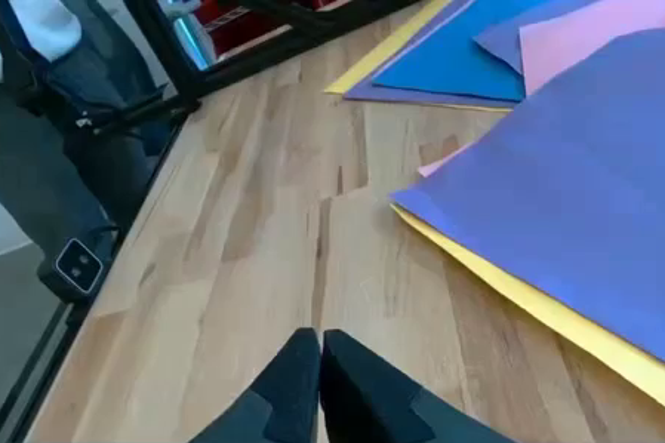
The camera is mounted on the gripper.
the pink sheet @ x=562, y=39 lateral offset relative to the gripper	23.5 cm to the right
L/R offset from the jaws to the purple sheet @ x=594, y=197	17.6 cm to the right
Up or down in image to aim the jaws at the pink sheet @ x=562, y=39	Up
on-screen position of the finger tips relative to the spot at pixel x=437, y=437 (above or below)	Above
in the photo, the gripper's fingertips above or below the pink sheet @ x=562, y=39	Below
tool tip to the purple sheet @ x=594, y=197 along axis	18.3 cm
